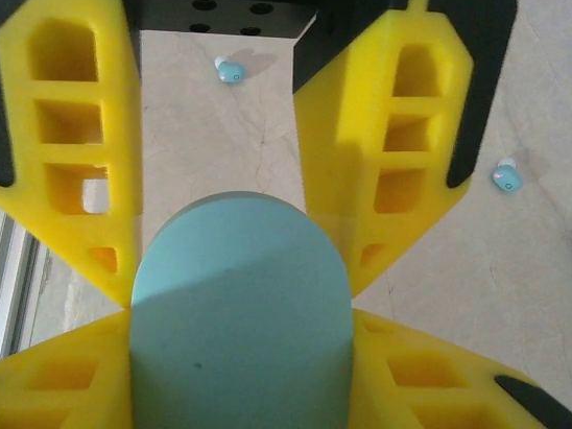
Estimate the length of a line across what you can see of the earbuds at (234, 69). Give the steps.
True span ≈ 2.3 cm
Edges: (216, 69), (244, 69)
Span in pixels = 244 − 216 = 28 px
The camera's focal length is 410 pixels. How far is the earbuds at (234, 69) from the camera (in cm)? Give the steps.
Distance from the camera = focal length × true span / span in pixels = 410 × 2.3 / 28 = 33.7 cm
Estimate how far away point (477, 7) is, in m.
0.074
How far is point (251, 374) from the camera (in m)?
0.070
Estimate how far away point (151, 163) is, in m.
0.321
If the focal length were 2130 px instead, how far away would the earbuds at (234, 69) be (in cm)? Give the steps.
Distance from the camera = focal length × true span / span in pixels = 2130 × 2.3 / 28 = 175.0 cm
